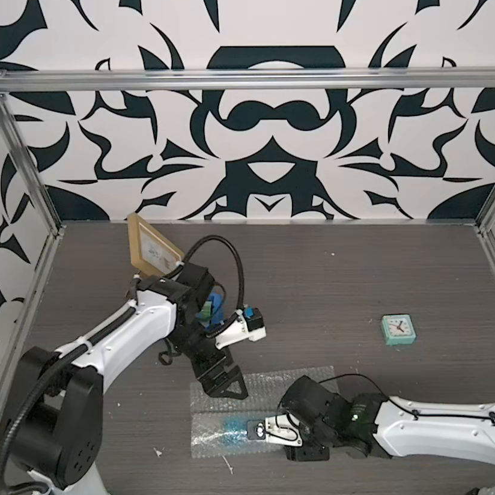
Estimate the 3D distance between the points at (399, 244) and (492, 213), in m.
0.256
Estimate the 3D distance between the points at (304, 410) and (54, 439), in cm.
35.4
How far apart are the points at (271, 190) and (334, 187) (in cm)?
17.0
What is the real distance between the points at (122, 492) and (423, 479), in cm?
54.3
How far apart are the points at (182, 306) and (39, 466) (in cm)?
26.6
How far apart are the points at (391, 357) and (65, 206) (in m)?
0.913
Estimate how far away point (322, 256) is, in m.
1.167
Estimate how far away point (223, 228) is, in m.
1.250
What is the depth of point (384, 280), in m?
1.122
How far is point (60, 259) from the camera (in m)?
1.184
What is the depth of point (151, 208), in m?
1.227
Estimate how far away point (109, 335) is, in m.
0.535
